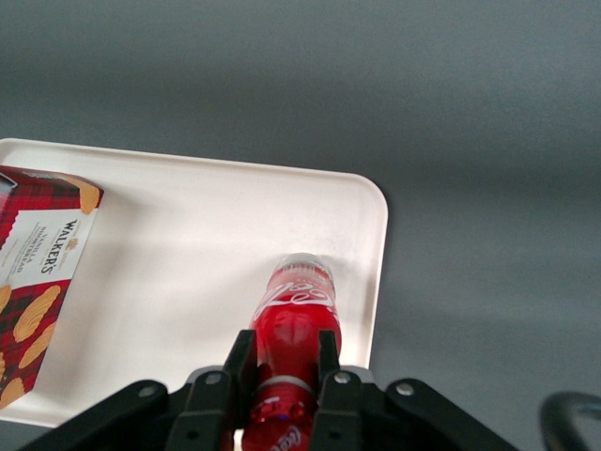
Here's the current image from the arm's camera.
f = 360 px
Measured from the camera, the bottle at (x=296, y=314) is 165 millimetres away.
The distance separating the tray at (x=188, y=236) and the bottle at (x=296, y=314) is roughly 201 millimetres.
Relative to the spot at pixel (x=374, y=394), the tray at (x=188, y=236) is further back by 230 millimetres.
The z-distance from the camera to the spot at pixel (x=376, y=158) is 324 millimetres.
